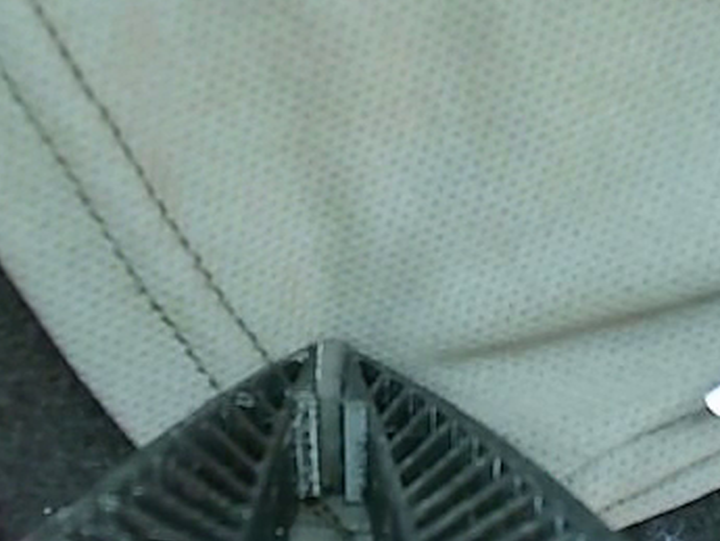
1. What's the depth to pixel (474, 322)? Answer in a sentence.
The camera is 12.5 cm from pixel (474, 322).
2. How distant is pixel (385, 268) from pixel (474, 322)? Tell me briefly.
Just about 1.4 cm.
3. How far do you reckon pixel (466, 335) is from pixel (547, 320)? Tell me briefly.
Straight line: 1.1 cm.
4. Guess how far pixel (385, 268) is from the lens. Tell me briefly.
Somewhere near 12.7 cm.
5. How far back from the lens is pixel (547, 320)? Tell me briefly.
Somewhere near 12.3 cm.
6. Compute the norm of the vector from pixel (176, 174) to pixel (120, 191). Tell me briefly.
Around 0.7 cm.
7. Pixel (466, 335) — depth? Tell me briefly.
About 12.6 cm.
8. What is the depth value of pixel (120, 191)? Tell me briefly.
Roughly 12.3 cm from the viewpoint.
